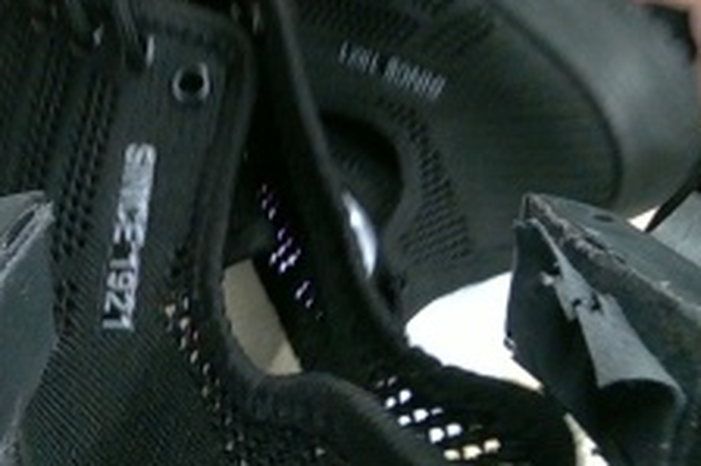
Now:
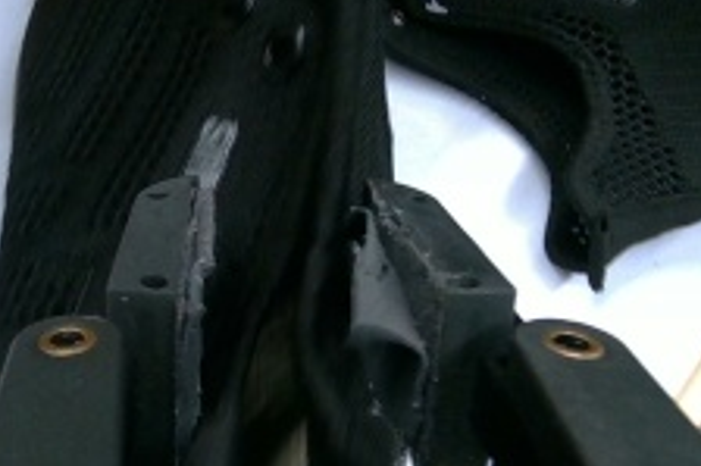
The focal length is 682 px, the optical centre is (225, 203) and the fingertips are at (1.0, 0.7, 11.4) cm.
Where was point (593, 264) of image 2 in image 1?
[398, 317]
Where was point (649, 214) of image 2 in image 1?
[444, 273]
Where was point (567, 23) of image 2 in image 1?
[389, 109]
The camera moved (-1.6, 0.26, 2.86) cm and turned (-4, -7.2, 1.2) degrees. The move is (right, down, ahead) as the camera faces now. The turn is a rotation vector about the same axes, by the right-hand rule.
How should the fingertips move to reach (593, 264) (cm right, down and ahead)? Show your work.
In image 1: (398, 317)
Lens distortion: small
Corrected for the turn = (398, 317) rotated by (4, 7.2, -1.2) degrees = (493, 267)
Parallax in x = 493 - 593 = -100 px
Pixels from centre = 493 - 225 = 268 px
Depth = (focal length * move right - pixels from centre * move ahead) / parallax = (682 * (-1.6) - 268 * 2.86) / (-100) = (-1091.2 - 766.48) / (-100) = -1857.68 / (-100) = 18.6 cm
Right of the camera = (x - centre x) * depth / focal length = (593 - 225) * 18.6 / 682 = 10.0 cm
Down from the camera = (y - centre y) * depth / focal length = (264 - 203) * 18.6 / 682 = 1.7 cm
From the fingertips = (right, down, depth) - fingertips = (10.0, 1.7, 18.6) - (1.0, 0.7, 11.4) = (9.0, 1.0, 7.2) cm
Between the fingers? no
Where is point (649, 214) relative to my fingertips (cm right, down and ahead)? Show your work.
In image 1: (444, 273)
Lens distortion: small
Corrected for the turn = (444, 273) rotated by (4, 7.2, -1.2) degrees = (543, 222)
Parallax in x = 543 - 649 = -106 px
Pixels from centre = 543 - 225 = 318 px
Depth = (focal length * move right - pixels from centre * move ahead) / parallax = (682 * (-1.6) - 318 * 2.86) / (-106) = (-1091.2 - 909.48) / (-106) = -2000.68 / (-106) = 18.9 cm
Right of the camera = (x - centre x) * depth / focal length = (649 - 225) * 18.9 / 682 = 11.8 cm
Down from the camera = (y - centre y) * depth / focal length = (214 - 203) * 18.9 / 682 = 0.3 cm
From the fingertips = (right, down, depth) - fingertips = (11.8, 0.3, 18.9) - (1.0, 0.7, 11.4) = (10.8, -0.4, 7.5) cm
Between the fingers? no
